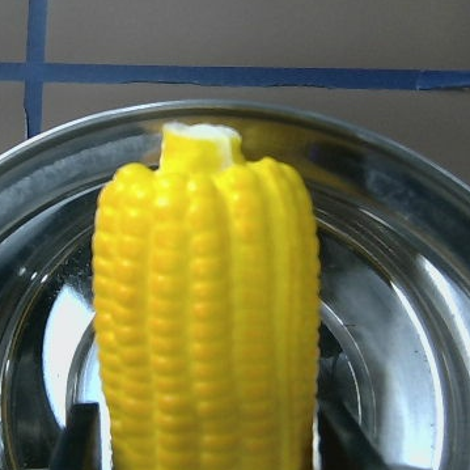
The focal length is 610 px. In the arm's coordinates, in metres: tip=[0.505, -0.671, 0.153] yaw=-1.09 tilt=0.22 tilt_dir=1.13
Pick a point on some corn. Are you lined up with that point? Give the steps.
Corn: at (206, 245)
Where the gripper would land: (206, 434)
Error right in the image ~ 0.003 m
Error up in the image ~ 0.049 m
Image right, in the arm's axes = (cos(yaw), sin(yaw)) = (cos(-1.09), sin(-1.09)) = (0.462, -0.887)
Image up, in the arm's axes = (-sin(yaw), cos(yaw)) = (0.887, 0.462)
Move = error right * image right + error up * image up = 0.003 * (0.462, -0.887) + 0.049 * (0.887, 0.462) = (0.045, 0.020) m
Goal = tip + move = (0.505, -0.671) + (0.045, 0.020) = (0.550, -0.651) m
Length of the move = sqrt(0.045**2 + 0.020**2) = 0.049 m
Lined up (within 0.02 m)? 0.049 >= 0.02, so no
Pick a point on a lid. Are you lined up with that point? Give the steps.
Lid: at (451, 351)
Where the gripper would land: (206, 434)
Error right in the image ~ 0.080 m
Error up in the image ~ 0.012 m
Image right, in the arm's axes = (cos(yaw), sin(yaw)) = (cos(-1.09), sin(-1.09)) = (0.462, -0.887)
Image up, in the arm's axes = (-sin(yaw), cos(yaw)) = (0.887, 0.462)
Move = error right * image right + error up * image up = 0.080 * (0.462, -0.887) + 0.012 * (0.887, 0.462) = (0.048, -0.065) m
Goal = tip + move = (0.505, -0.671) + (0.048, -0.065) = (0.553, -0.736) m
Length of the move = sqrt(0.048**2 + (-0.065)**2) = 0.081 m
Lined up (within 0.02 m)? 0.081 >= 0.02, so no
